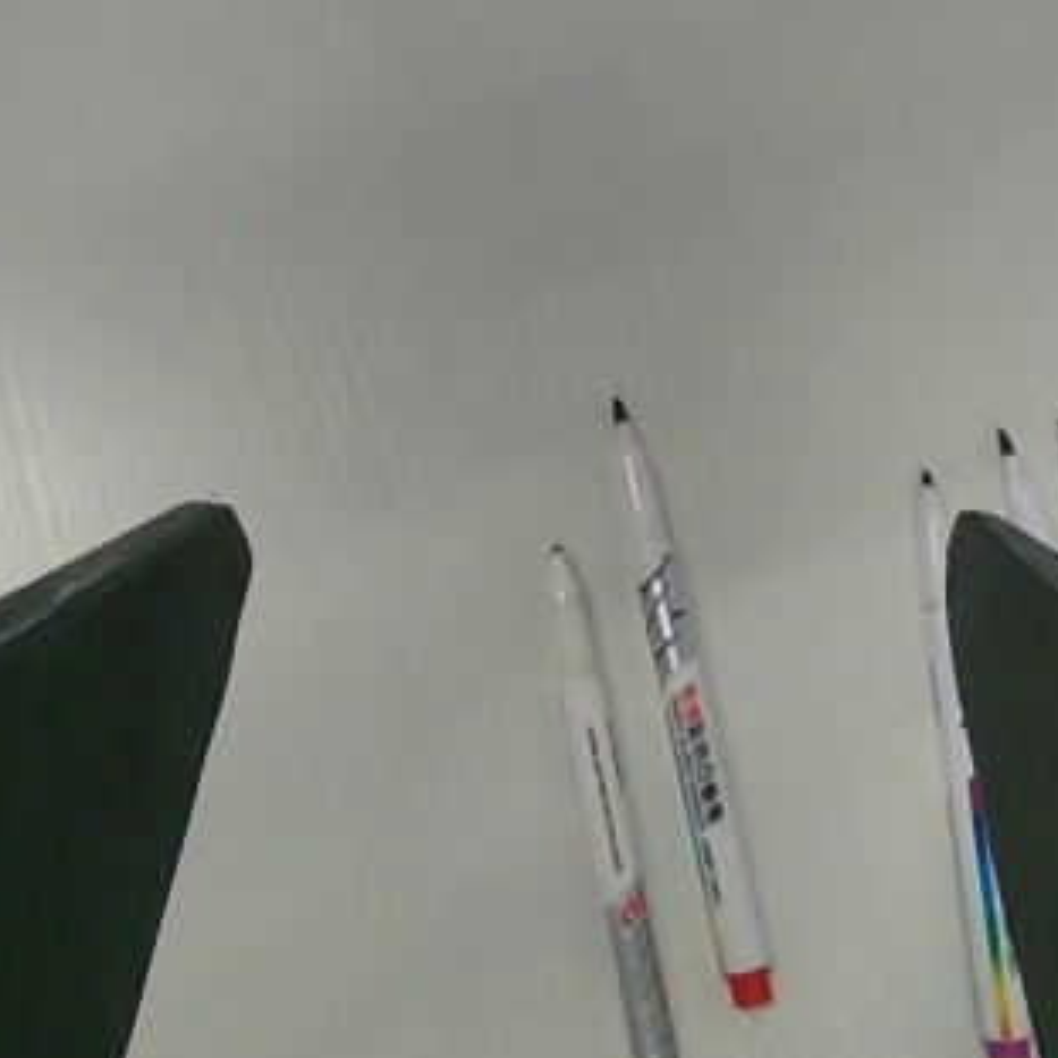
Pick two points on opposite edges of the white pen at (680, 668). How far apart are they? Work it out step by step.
Real size ≈ 13.3 cm
Edge pixels: (624, 405), (753, 1003)
Size in pixels = √((753 − 624)² + (1003 − 405)²) = 612 px
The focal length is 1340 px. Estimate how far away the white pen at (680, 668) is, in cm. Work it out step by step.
Depth = focal length × real size ÷ size in pixels = 1340 × 13.3 ÷ 612 = 29.1 cm
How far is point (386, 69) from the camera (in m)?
0.326
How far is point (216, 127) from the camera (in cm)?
31.5
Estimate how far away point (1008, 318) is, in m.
0.336
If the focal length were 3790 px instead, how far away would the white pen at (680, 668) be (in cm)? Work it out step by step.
Depth = focal length × real size ÷ size in pixels = 3790 × 13.3 ÷ 612 = 82.4 cm
